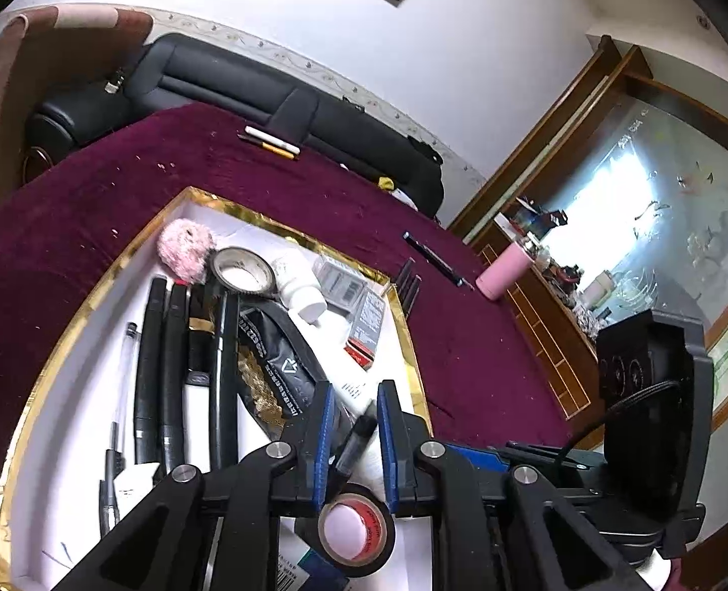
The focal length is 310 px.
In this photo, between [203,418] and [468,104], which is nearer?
[203,418]

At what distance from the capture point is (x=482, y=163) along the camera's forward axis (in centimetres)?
169.2

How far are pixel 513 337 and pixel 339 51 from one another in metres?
1.504

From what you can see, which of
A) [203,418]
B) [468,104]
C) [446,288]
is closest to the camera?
[203,418]

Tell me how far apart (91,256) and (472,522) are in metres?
0.255

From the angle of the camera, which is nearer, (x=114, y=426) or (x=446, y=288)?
(x=114, y=426)

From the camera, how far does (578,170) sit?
3.934 ft

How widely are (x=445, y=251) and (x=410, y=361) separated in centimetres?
47.2

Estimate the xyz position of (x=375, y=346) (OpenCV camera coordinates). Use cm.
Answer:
(0.9, 3.9, 23.6)

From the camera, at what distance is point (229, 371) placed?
14.0cm

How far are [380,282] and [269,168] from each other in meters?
0.283

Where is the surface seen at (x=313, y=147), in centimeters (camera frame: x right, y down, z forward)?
(-22.5, -67.7, 128.2)

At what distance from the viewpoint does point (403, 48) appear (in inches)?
47.43

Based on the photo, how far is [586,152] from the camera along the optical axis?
1.169m

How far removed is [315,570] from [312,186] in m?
0.493

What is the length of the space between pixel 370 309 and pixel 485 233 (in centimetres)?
142.8

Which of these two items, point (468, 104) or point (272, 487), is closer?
point (272, 487)

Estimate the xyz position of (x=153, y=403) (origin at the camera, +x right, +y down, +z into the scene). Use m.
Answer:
(-0.106, 0.054, 0.122)

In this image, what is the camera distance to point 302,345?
0.181 m

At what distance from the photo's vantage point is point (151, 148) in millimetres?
288

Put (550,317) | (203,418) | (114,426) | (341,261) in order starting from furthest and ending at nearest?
(550,317) > (341,261) > (203,418) > (114,426)

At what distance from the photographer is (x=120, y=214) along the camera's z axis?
0.197 meters

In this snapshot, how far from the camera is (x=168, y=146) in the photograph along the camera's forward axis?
1.031 ft
